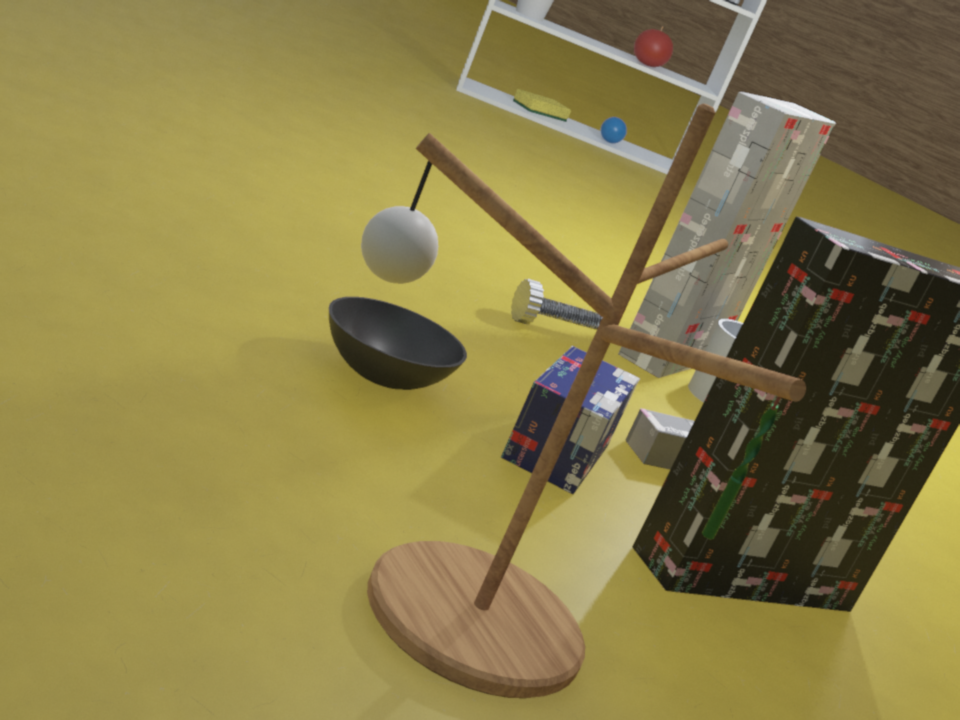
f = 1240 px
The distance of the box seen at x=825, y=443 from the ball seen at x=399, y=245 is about thirty-nine centimetres.
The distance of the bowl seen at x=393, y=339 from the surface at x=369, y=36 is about one hundred eighty-nine centimetres.
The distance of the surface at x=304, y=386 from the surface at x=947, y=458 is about eighty-eight centimetres.
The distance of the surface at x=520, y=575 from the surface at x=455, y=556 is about five centimetres.
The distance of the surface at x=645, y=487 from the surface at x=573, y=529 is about fifteen centimetres.
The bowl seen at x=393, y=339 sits one hundred eleven centimetres from the camera.
